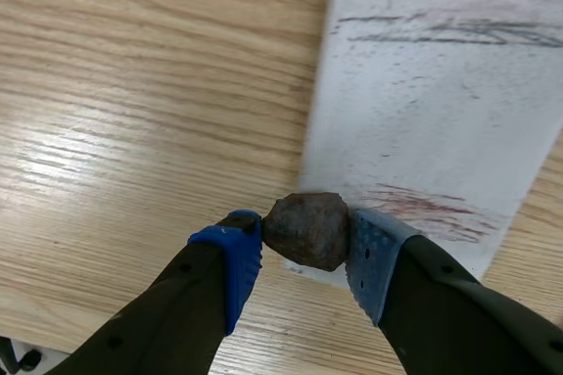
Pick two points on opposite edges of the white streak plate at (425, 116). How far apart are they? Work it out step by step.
Actual span ≈ 6.5 cm
Edges: (315, 95), (557, 137)
Span in pixels = √((557 − 315)² + (137 − 95)²) = 246 px
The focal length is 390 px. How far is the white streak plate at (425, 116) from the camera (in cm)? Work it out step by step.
Depth = focal length × actual span ÷ span in pixels = 390 × 6.5 ÷ 246 = 10.3 cm
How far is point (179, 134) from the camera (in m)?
0.12
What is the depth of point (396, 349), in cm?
11.9
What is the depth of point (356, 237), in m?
0.14
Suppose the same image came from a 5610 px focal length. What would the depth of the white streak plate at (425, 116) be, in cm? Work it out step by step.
Depth = focal length × actual span ÷ span in pixels = 5610 × 6.5 ÷ 246 = 148.2 cm
